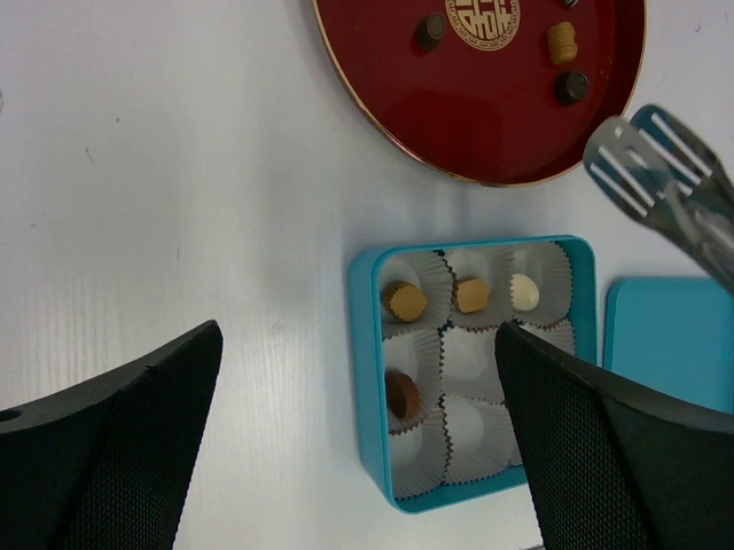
Reading the scene right to left like a line of text, which comes first, the lid located at [669, 335] or the gold round emblem located at [487, 23]?
the lid
If the robot shifts sideways to the camera's right, does it go toward or away from the lid located at [669, 335]?
toward
Someone directly behind the camera, looking where it looks, wants to face the gold round emblem located at [487, 23]. Should they turn left or right?
right
